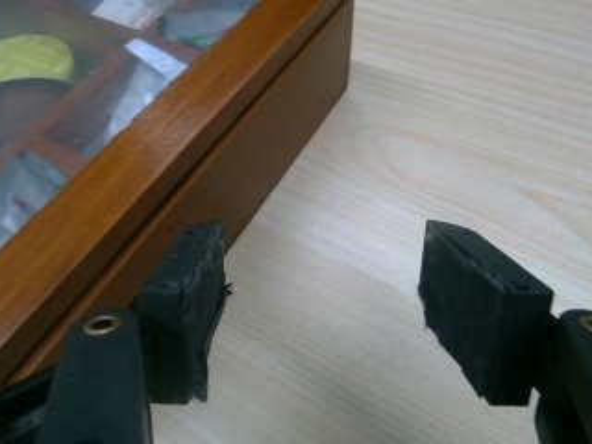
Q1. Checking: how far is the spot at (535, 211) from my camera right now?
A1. That's 17.4 cm.

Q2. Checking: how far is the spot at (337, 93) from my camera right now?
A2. That's 21.1 cm.

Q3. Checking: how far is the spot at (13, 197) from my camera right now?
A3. That's 13.0 cm.

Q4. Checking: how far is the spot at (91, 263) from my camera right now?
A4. That's 10.4 cm.

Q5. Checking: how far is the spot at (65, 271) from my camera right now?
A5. That's 9.9 cm.

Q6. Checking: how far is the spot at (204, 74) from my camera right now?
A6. That's 13.6 cm.

